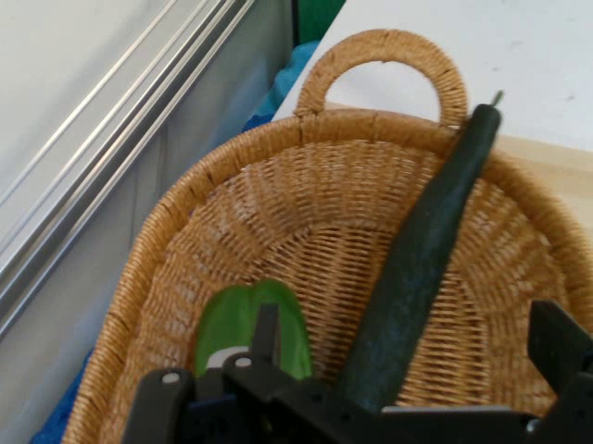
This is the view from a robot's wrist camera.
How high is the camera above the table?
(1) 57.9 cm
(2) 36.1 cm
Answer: (2)
